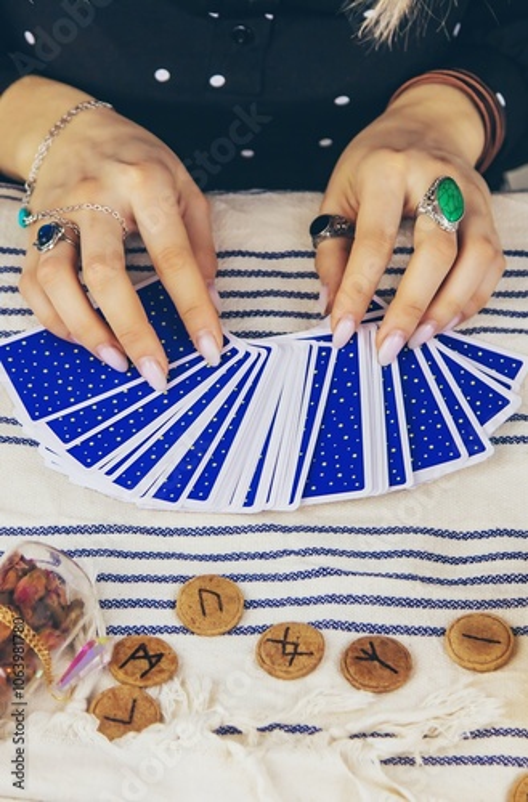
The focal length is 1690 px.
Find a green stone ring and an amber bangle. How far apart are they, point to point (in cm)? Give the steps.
Green stone ring: at (443, 202), depth ≈ 87.1 cm
Amber bangle: at (480, 103), depth ≈ 95.8 cm
Gap in the image plane ≈ 7.3 cm
Depth gap = 95.8 - 87.1 = 8.7 cm
Distance = sqrt(gap in the image plane^2 + depth gap^2) = sqrt(7.3^2 + 8.7^2) = 11.4 cm
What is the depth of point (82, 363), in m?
0.855
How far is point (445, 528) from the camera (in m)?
0.799
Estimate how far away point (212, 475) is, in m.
0.810
